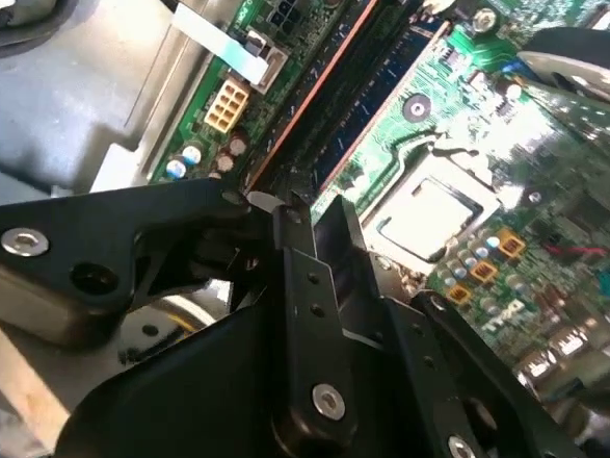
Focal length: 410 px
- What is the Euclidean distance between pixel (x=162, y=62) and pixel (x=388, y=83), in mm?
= 98
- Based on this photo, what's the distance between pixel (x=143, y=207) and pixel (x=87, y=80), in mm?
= 123
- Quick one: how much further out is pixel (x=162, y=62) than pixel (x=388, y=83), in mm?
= 33
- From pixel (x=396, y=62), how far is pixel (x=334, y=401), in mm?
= 118
